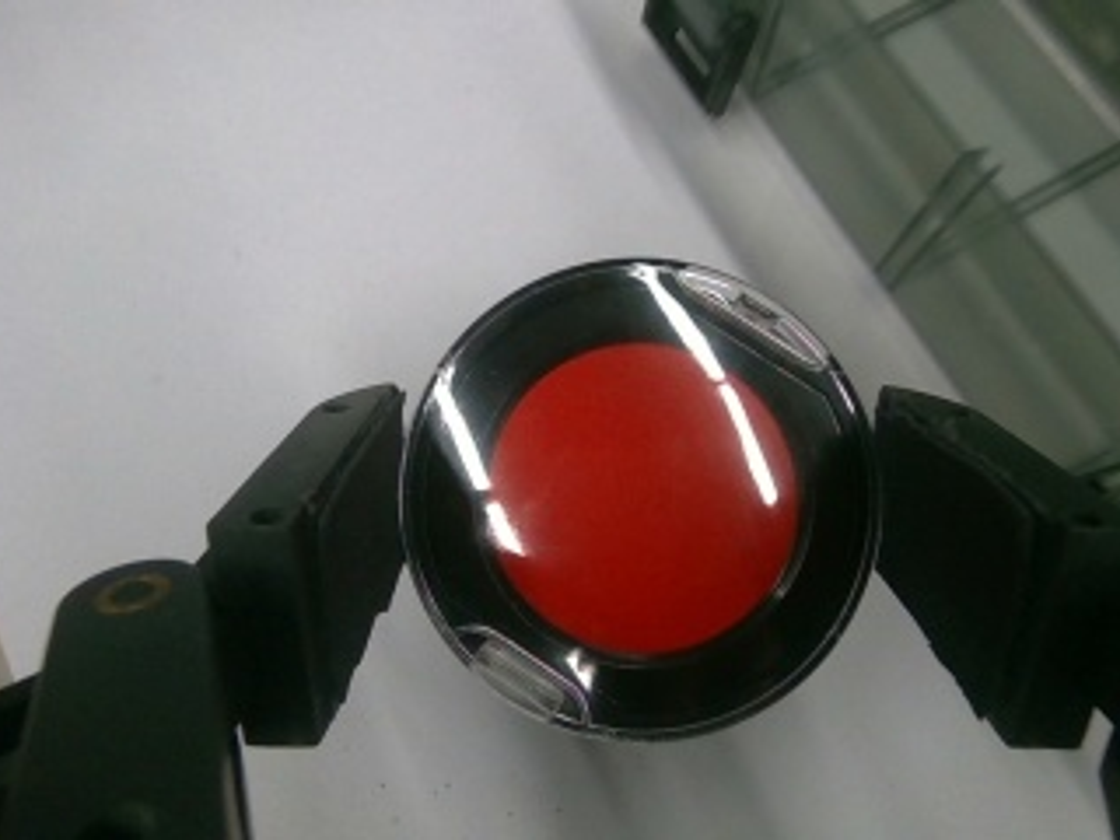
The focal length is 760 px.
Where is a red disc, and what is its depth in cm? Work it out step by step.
Position in the image: (642, 512)
Endpoints: (642, 344), (642, 652)
Size in the image = 652 − 344 = 308 px
Actual size ≈ 3.4 cm
Distance from the camera = focal length × actual size / size in the image = 760 × 3.4 / 308 = 8.4 cm
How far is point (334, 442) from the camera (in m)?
0.084
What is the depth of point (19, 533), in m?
0.142
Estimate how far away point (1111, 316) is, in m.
0.142
